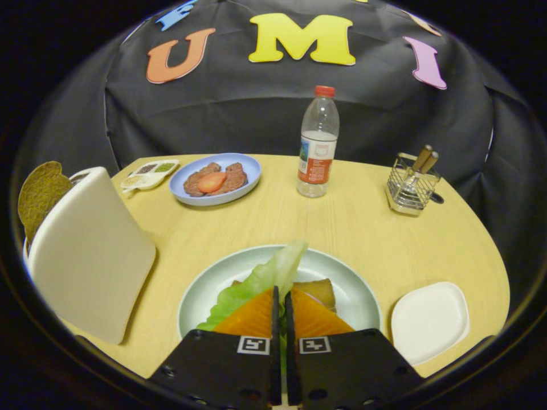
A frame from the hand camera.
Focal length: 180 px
Of pixel [311, 106] and the bread at [319, 290], the camera is closer to the bread at [319, 290].
The distance from the camera to the table at [351, 228] is 27.9 cm.
The camera sees pixel [213, 167] at a depth of 42.5 cm.
From the viewpoint of this photo, pixel [191, 220] is 29.8 cm away.
Pixel [238, 219] has a depth from the camera of 30.0 cm.
Comparing pixel [334, 245] with pixel [319, 200], the nearer to the camera is pixel [334, 245].
Seen from the camera, pixel [240, 89] lies at a depth of 50.5 cm.
A straight line from the bread at [319, 290] to pixel [240, 89] would be 67.6 cm long.
